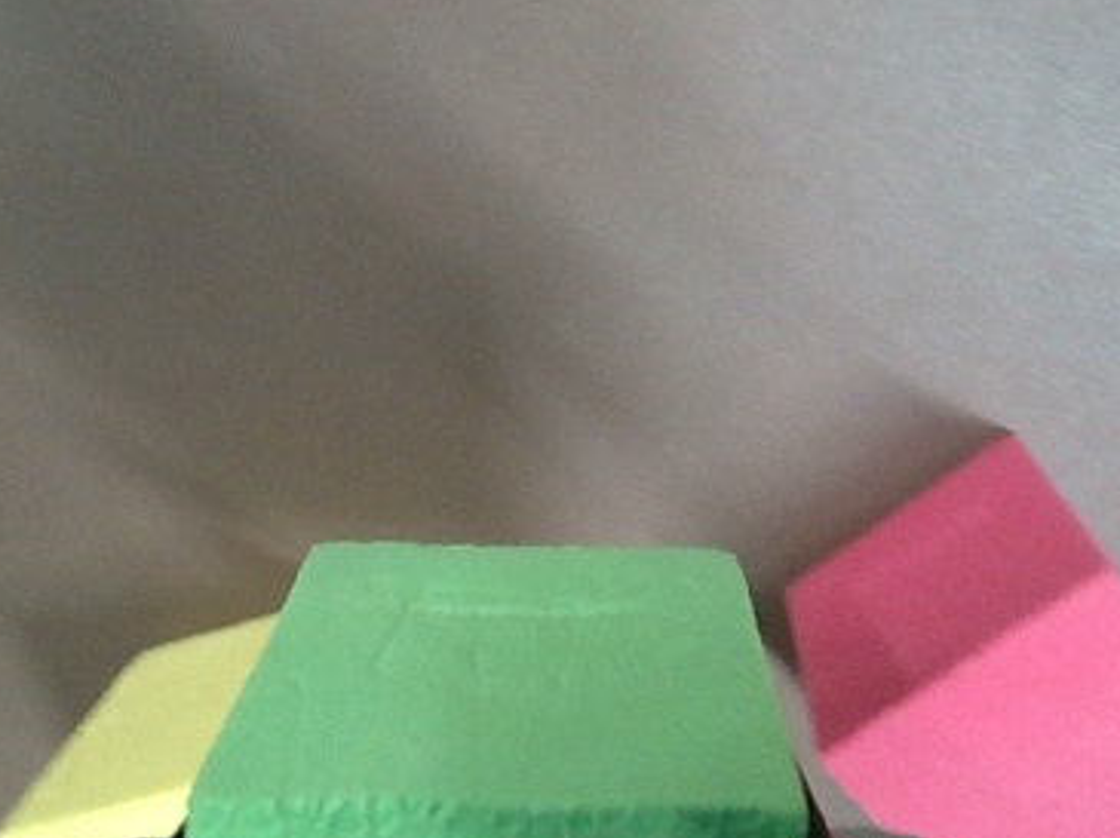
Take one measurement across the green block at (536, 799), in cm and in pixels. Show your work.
True size ~ 6.2 cm
Endpoints: (191, 799), (802, 799)
Size in the image = 802 - 191 = 611 px
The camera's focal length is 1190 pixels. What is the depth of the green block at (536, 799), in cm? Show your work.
Depth = focal length * true size / size in the image = 1190 * 6.2 / 611 = 12.1 cm
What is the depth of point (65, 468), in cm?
26.0
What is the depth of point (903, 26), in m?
0.225
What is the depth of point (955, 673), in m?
0.193
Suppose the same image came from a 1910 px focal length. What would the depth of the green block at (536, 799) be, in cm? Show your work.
Depth = focal length * true size / size in the image = 1910 * 6.2 / 611 = 19.4 cm
